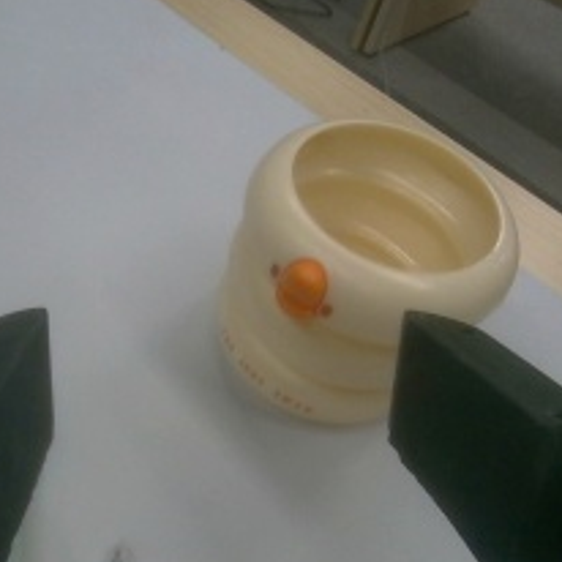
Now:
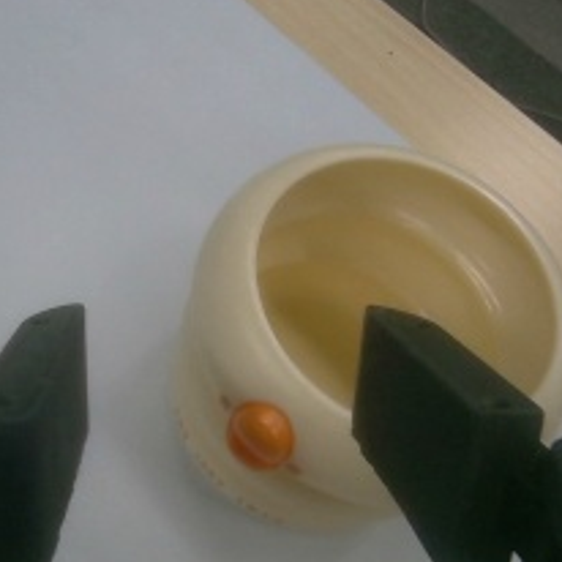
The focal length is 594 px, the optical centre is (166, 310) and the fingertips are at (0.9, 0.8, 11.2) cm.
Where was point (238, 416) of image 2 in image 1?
[285, 276]
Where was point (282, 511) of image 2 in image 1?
[313, 399]
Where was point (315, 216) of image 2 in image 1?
[324, 178]
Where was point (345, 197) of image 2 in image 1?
[344, 163]
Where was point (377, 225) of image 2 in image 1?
[369, 184]
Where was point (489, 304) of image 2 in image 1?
[452, 234]
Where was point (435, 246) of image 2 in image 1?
[413, 198]
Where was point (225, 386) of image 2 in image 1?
[274, 255]
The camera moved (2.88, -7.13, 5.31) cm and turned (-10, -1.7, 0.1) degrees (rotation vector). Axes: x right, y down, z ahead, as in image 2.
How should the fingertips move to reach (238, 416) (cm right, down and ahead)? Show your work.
In image 1: (285, 276)
Lens distortion: small
Corrected for the turn = (285, 276) rotated by (10, 1.7, -0.1) degrees = (307, 169)
Disparity in y = 169 - 416 = -247 px
Pixels from centre = 169 - 310 = -141 px
Depth = (focal length * move down - pixels from centre * move ahead) / disparity = (594 * (-7.13) - (-141) * 5.31) / (-247) = (-4235.22 - (-748.71)) / (-247) = -3486.51 / (-247) = 14.1 cm
Right of the camera = (x - centre x) * depth / focal length = (238 - 166) * 14.1 / 594 = 1.7 cm
Down from the camera = (y - centre y) * depth / focal length = (416 - 310) * 14.1 / 594 = 2.5 cm
Offset = (right, down, depth) - fingertips = (1.7, 2.5, 14.1) - (0.9, 0.8, 11.2) = (0.8, 1.7, 2.9) cm
Between the fingers? no
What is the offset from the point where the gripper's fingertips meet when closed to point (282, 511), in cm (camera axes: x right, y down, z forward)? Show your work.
In image 1: (313, 399)
Lens distortion: small
Corrected for the turn = (313, 399) rotated by (10, 1.7, -0.1) degrees = (330, 295)
Disparity in y = 295 - 511 = -216 px
Pixels from centre = 295 - 310 = -15 px
Depth = (focal length * move down - pixels from centre * move ahead) / disparity = (594 * (-7.13) - (-15) * 5.31) / (-216) = (-4235.22 - (-79.65)) / (-216) = -4155.57 / (-216) = 19.2 cm
Right of the camera = (x - centre x) * depth / focal length = (282 - 166) * 19.2 / 594 = 3.7 cm
Down from the camera = (y - centre y) * depth / focal length = (511 - 310) * 19.2 / 594 = 6.5 cm
Offset = (right, down, depth) - fingertips = (3.7, 6.5, 19.2) - (0.9, 0.8, 11.2) = (2.8, 5.7, 8.0) cm
Between the fingers? no
